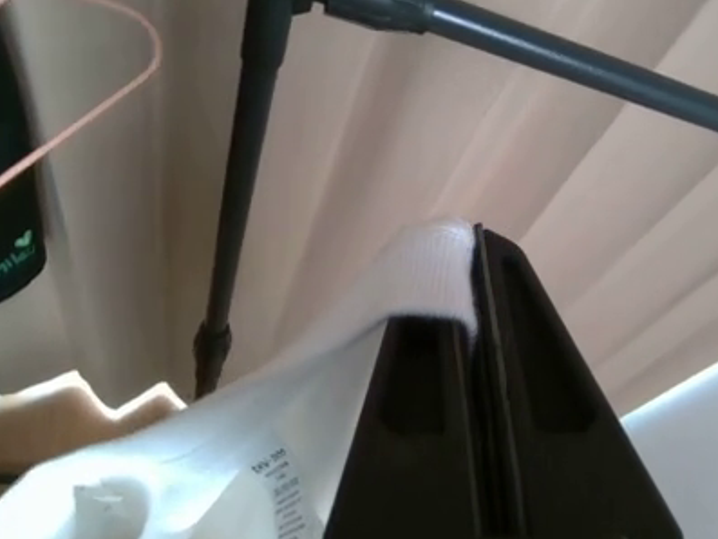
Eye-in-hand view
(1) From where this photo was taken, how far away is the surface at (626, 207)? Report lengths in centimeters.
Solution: 76 cm
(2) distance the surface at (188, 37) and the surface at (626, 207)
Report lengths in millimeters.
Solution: 573 mm
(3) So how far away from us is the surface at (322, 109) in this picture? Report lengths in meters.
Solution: 0.66 m
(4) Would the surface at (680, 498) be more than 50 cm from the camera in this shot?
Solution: Yep
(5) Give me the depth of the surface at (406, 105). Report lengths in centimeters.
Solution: 65 cm
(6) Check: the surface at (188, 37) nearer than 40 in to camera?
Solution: Yep
